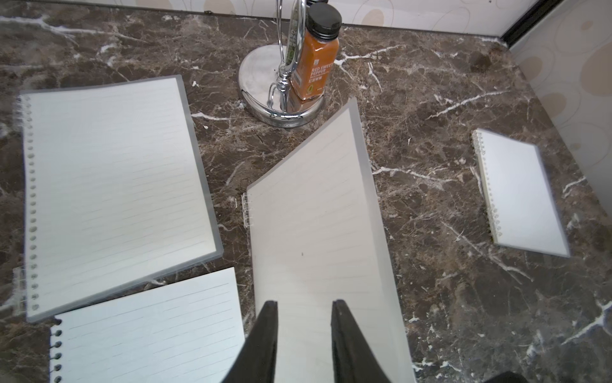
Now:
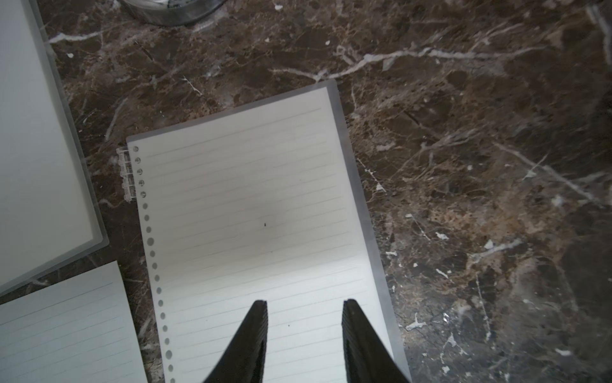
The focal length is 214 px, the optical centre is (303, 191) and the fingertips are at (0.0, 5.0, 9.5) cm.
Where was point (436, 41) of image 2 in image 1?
[413, 167]
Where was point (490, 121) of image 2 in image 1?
[439, 210]
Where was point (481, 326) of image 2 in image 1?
[444, 320]
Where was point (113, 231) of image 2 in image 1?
[225, 247]
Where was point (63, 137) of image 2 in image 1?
[199, 178]
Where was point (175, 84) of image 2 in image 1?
[277, 159]
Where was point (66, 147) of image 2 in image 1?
[200, 185]
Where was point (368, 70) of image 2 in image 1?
[383, 175]
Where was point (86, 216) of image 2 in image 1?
[210, 233]
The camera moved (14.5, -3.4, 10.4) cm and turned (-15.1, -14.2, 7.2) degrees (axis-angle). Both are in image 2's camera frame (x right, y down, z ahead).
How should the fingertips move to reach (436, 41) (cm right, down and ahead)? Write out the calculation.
Match in image 1: (413, 167)
Lens distortion: small
With the camera's turn undone = (413, 167) rotated by (15.1, 14.2, -7.2) degrees = (497, 73)
Disparity in x = 497 - 436 = 61 px
Pixels from centre = 497 - 303 = 194 px
Depth = (focal length * move right - pixels from centre * move ahead) / disparity = (214 * 14.5 - 194 * 10.4) / 61 = (3103 - 2017.6) / 61 = 1085.4 / 61 = 17.8 cm
Right of the camera ≈ 11.2 cm
Down from the camera ≈ -11.7 cm
Offset = (right, down, depth) - fingertips = (11.2, -11.7, 17.8) - (0.0, 5.0, 9.5) = (11.2, -16.7, 8.3) cm
If I closed now, would that point be between the fingertips? no
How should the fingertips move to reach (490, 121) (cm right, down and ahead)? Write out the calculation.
Match in image 1: (439, 210)
Lens distortion: small
With the camera's turn undone = (439, 210) rotated by (15.1, 14.2, -7.2) degrees = (533, 125)
Disparity in x = 533 - 490 = 43 px
Pixels from centre = 533 - 303 = 230 px
Depth = (focal length * move right - pixels from centre * move ahead) / disparity = (214 * 14.5 - 230 * 10.4) / 43 = (3103 - 2392) / 43 = 711 / 43 = 16.5 cm
Right of the camera ≈ 14.4 cm
Down from the camera ≈ -5.1 cm
Offset = (right, down, depth) - fingertips = (14.4, -5.1, 16.5) - (0.0, 5.0, 9.5) = (14.4, -10.1, 7.0) cm
If I closed now, would that point be between the fingertips? no
